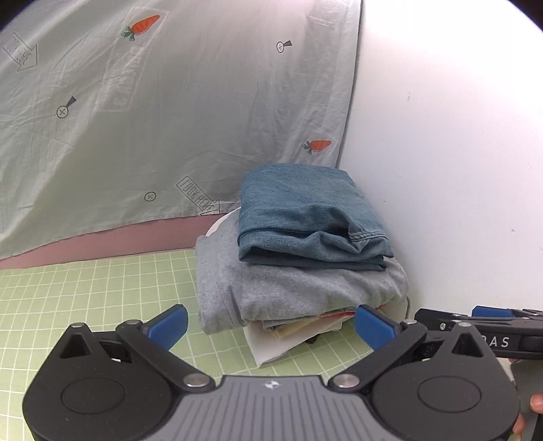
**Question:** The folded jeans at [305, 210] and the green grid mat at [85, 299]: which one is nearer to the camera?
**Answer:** the folded jeans

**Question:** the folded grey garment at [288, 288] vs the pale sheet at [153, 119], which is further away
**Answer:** the pale sheet

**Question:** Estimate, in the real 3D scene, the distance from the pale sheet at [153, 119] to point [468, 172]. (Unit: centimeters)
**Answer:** 58.3 centimeters

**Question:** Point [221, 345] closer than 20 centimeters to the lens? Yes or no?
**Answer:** no

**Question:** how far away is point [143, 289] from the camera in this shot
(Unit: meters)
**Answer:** 0.460 meters

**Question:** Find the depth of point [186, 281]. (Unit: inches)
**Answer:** 20.0 inches

